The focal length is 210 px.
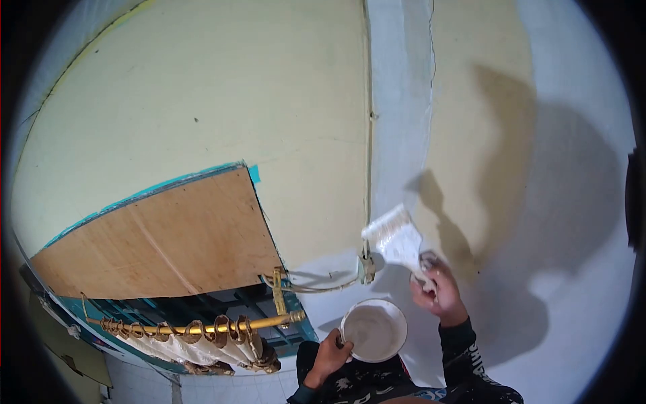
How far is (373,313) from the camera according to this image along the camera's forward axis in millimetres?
612

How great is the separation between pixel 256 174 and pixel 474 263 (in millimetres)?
516

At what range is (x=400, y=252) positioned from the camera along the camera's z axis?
1.052 feet

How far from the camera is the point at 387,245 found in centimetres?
32.8

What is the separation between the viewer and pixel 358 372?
1.417 ft

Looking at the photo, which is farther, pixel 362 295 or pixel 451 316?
pixel 362 295

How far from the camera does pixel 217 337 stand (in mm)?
419

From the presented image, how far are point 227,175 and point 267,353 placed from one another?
0.828 meters

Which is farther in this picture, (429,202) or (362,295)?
(362,295)

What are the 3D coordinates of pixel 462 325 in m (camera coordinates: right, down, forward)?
(0.255, 0.234, 0.275)

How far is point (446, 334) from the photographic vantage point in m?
0.293

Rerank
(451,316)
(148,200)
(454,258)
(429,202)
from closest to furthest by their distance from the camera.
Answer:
1. (451,316)
2. (148,200)
3. (454,258)
4. (429,202)

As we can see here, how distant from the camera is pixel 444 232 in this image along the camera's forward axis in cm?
46.8

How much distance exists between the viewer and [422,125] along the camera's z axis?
42.6 cm

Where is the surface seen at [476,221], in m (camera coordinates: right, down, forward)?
(0.319, 0.043, 0.357)

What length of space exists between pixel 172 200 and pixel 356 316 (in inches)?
25.17

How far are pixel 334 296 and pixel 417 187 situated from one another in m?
0.499

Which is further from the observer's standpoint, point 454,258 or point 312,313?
point 312,313

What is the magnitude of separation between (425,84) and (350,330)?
29.02 inches

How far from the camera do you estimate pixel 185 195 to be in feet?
1.156

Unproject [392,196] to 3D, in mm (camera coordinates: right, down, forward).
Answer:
(171, -14, 531)

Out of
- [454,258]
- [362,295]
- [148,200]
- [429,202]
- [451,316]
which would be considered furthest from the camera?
[362,295]

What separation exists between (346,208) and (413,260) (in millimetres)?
220
